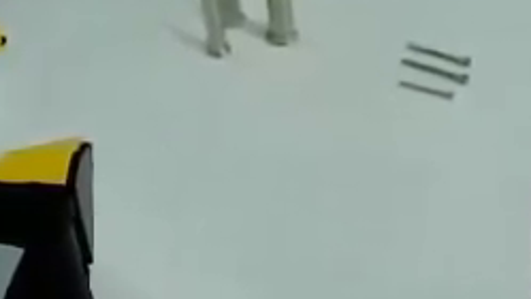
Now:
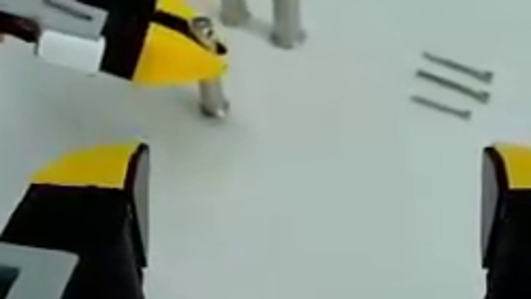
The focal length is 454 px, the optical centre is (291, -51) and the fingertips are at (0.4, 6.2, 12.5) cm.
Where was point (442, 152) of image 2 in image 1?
[427, 136]
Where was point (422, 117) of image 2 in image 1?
[408, 103]
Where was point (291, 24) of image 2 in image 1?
[284, 23]
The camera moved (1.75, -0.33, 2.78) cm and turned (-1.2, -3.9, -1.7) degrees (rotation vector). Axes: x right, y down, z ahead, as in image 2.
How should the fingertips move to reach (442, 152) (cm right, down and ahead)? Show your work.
In image 1: (427, 136)
Lens distortion: too large to triangulate
Estimated depth ≈ 22.0 cm
Right of the camera ≈ 8.3 cm
Down from the camera ≈ 11.1 cm
Offset = (right, down, depth) − fingertips = (8.3, 11.1, 22.0) − (0.4, 6.2, 12.5) = (7.9, 4.9, 9.5) cm
Is that point where the fingertips would close? no
